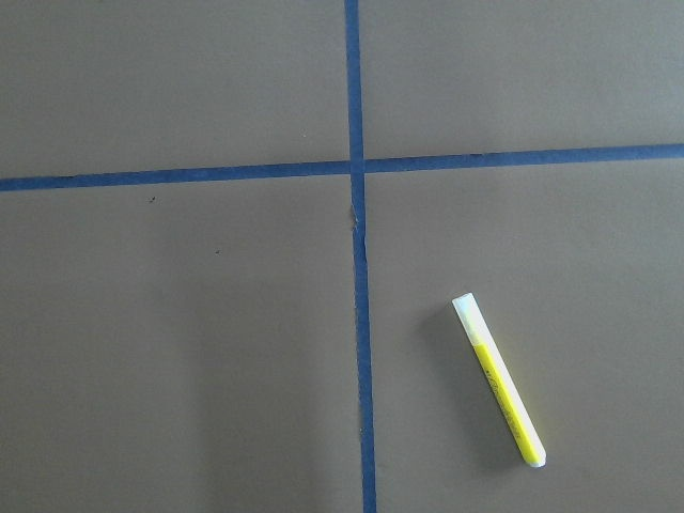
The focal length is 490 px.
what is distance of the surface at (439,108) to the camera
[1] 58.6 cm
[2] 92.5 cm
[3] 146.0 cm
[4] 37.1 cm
4
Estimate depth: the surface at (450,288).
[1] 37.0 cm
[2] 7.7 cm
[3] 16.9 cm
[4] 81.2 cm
1
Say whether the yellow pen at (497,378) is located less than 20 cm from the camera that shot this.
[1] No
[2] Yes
1
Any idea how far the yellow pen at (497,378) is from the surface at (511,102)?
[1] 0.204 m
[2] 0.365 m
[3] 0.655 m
1
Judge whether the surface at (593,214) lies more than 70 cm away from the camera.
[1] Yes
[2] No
2
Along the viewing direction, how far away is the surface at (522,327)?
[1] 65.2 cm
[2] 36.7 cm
2
